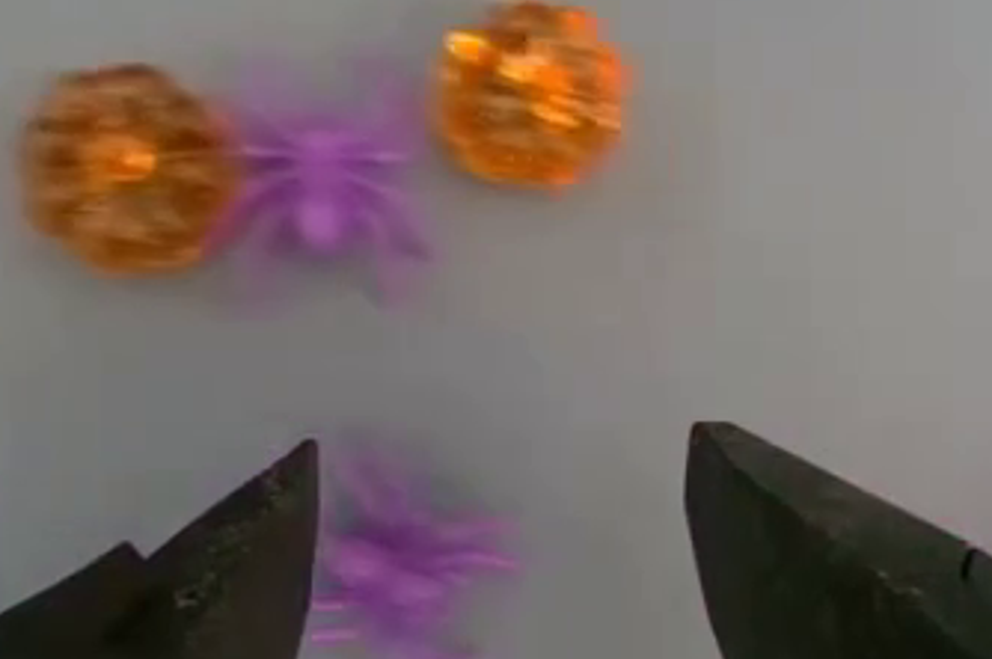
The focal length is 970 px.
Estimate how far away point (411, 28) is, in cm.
12.3
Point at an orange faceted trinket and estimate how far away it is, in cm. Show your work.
Location: (129, 167)
Edge pixels: (34, 119), (218, 216)
Apparent span = √((218 - 34)² + (216 - 119)²) = 208 px
Real span ≈ 2.3 cm
Depth = focal length · real span / apparent span = 970 · 2.3 / 208 = 10.7 cm
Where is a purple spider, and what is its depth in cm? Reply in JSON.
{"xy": [405, 556], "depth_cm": 12.2}
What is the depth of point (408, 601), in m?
0.122
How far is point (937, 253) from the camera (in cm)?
14.1
